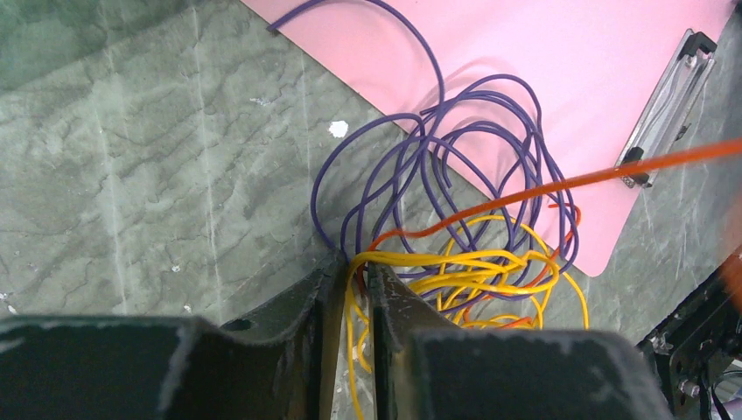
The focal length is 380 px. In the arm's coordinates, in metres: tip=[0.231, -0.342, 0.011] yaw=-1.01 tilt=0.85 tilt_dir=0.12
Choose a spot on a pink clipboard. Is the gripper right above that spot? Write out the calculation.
Pink clipboard: pixel (542, 52)
Where the gripper would land: (353, 255)
Error right in the picture ≈ 0.098 m
Error up in the picture ≈ 0.090 m
Picture right, in the arm's axes = (cos(yaw), sin(yaw)) = (cos(-1.01), sin(-1.01)) = (0.532, -0.847)
Picture up, in the arm's axes = (-sin(yaw), cos(yaw)) = (0.847, 0.532)
Move = error right * picture right + error up * picture up = 0.098 * (0.532, -0.847) + 0.090 * (0.847, 0.532) = (0.128, -0.035) m
New position = tip + move = (0.231, -0.342) + (0.128, -0.035) = (0.359, -0.377) m
Distance to move = sqrt(0.128^2 + (-0.035)^2) = 0.133 m
Lined up (within 0.02 m)? 0.133 >= 0.02, so no
